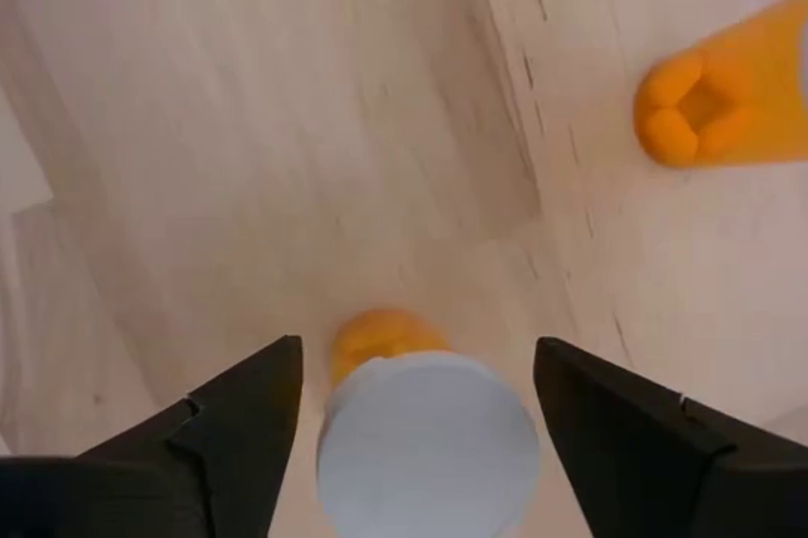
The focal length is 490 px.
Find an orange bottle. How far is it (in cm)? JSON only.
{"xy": [424, 431], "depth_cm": 9.1}
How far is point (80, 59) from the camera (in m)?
0.138
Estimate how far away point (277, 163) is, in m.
0.148
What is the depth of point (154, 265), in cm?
14.7
